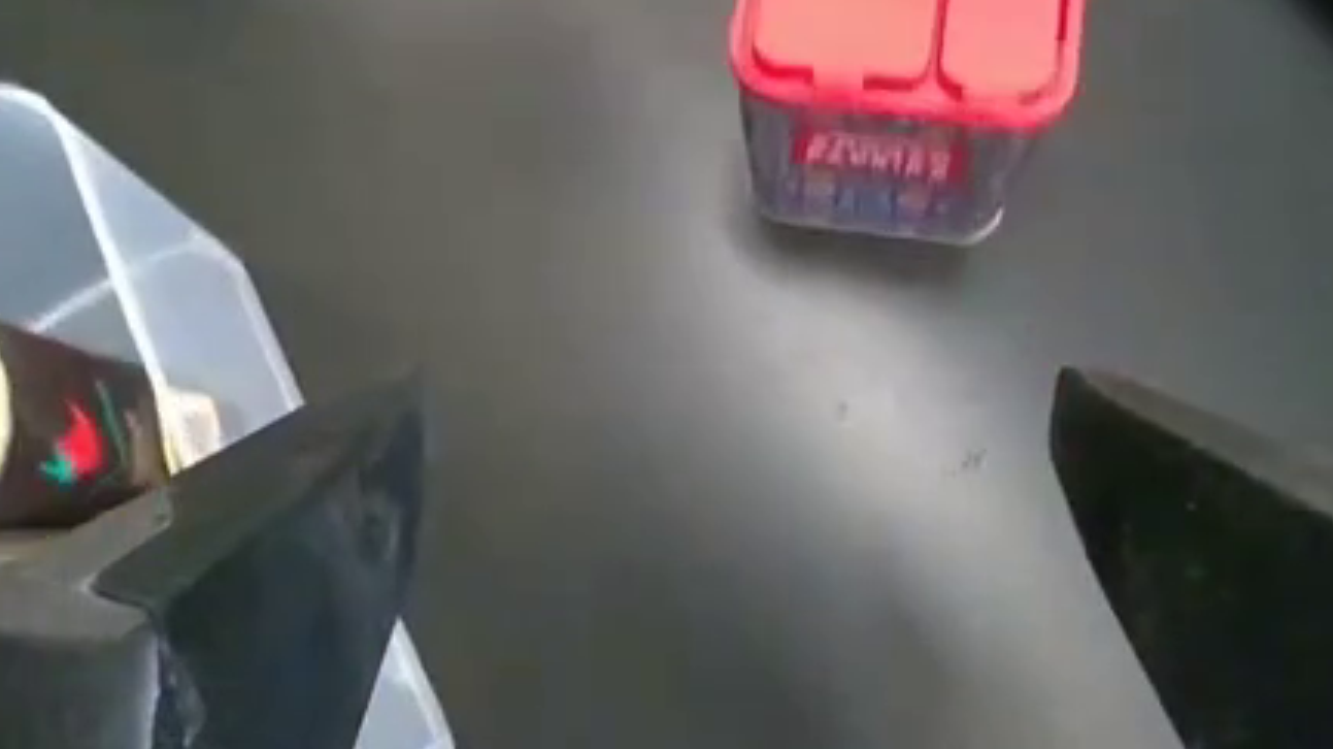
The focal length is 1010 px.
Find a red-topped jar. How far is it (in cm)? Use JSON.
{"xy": [904, 35], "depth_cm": 19.2}
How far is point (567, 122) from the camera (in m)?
0.288
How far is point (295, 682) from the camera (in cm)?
7.8
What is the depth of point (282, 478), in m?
0.077
